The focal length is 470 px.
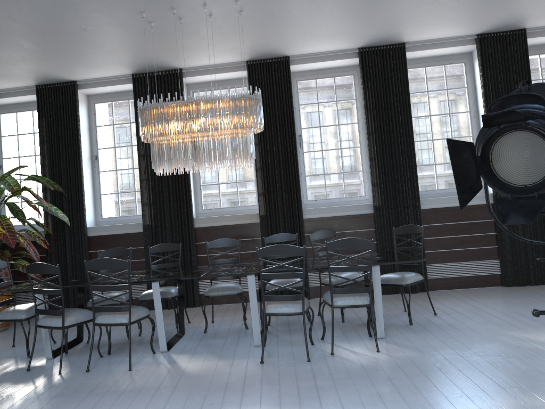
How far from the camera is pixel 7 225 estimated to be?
567 centimetres

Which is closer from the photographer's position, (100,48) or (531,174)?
(531,174)

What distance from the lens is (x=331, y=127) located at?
678 cm

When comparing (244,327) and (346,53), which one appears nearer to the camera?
(244,327)

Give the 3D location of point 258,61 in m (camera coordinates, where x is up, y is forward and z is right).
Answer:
(1.70, 6.47, -0.19)

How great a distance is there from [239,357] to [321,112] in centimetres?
387

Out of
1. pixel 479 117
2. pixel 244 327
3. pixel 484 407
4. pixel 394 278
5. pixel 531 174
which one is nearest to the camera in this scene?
pixel 531 174

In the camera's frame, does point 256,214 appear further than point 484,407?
Yes

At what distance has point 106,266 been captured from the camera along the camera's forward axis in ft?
13.1

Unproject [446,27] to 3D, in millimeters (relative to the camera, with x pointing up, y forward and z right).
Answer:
(1960, 5867, 2169)

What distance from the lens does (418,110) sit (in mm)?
6666

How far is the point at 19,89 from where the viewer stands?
22.4 ft

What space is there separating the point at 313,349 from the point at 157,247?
2382mm

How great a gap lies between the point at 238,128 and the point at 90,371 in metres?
2.53

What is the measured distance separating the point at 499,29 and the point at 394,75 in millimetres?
1422

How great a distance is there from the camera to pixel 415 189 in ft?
20.3

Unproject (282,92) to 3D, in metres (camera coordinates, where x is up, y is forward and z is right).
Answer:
(1.28, 6.46, 0.13)

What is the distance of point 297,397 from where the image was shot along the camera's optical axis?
310cm

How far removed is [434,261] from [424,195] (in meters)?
0.94

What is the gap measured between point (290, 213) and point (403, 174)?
5.19 feet

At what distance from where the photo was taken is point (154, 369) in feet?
12.8

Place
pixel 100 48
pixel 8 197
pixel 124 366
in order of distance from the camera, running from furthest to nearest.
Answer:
1. pixel 8 197
2. pixel 100 48
3. pixel 124 366

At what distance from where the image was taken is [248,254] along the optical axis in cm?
647
